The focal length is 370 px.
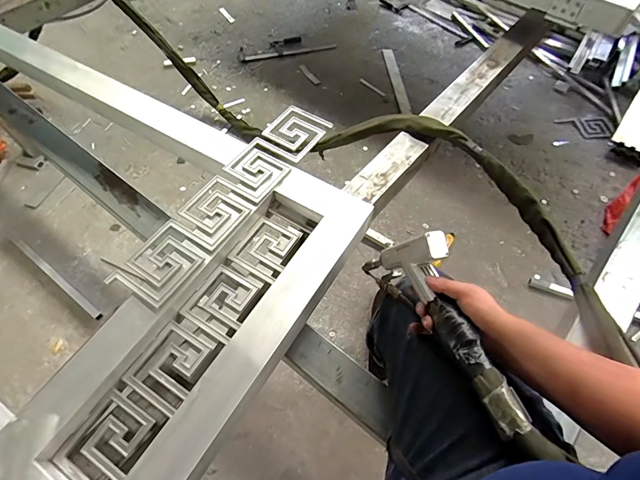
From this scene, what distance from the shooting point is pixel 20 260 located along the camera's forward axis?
123.4 cm

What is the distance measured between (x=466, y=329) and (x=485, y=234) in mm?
930

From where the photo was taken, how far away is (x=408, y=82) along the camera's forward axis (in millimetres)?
1777

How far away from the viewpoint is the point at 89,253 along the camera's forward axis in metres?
1.26

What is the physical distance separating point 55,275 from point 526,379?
133.1 centimetres

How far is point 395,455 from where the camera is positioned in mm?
426

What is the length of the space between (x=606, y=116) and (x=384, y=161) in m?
1.53

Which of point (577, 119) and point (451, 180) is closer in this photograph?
point (451, 180)

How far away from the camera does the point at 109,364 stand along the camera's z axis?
22.73 inches

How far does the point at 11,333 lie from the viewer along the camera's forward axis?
1.12 metres

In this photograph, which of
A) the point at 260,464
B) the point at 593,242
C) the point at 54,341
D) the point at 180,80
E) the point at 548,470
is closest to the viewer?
the point at 548,470

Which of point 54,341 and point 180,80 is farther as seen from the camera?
point 180,80

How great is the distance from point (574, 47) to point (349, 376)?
2.45 m

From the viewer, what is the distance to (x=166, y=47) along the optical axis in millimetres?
1448

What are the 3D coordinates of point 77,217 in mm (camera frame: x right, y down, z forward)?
(-851, -81, 1334)

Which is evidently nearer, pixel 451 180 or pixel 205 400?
pixel 205 400

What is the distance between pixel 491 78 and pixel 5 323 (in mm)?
1606

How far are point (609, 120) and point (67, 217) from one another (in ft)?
7.61

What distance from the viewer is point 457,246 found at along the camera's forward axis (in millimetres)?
1271

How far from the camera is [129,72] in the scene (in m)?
1.87

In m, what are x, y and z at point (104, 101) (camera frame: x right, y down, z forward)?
(-0.505, -0.325, 0.883)

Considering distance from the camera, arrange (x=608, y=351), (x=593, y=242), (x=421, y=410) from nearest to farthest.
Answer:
(x=421, y=410)
(x=608, y=351)
(x=593, y=242)

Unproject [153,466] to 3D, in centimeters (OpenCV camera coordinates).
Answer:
(-22.1, 30.1, 50.7)
